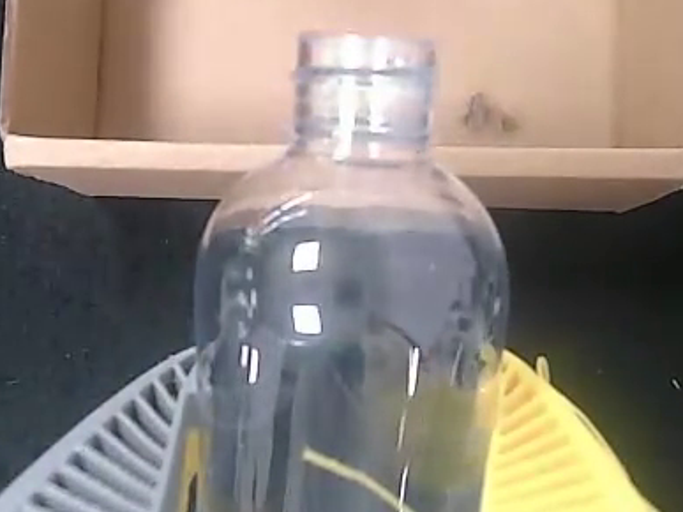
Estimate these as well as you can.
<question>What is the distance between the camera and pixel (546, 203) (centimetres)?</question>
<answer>21.6 centimetres.</answer>
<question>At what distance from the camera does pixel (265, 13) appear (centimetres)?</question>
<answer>24.2 centimetres.</answer>
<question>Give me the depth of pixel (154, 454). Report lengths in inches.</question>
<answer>4.0 inches.</answer>
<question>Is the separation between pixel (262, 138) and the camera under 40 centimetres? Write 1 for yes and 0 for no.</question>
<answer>1</answer>
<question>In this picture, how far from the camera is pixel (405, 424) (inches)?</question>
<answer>4.0 inches.</answer>
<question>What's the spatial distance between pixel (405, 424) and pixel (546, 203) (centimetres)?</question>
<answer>12.9 centimetres.</answer>
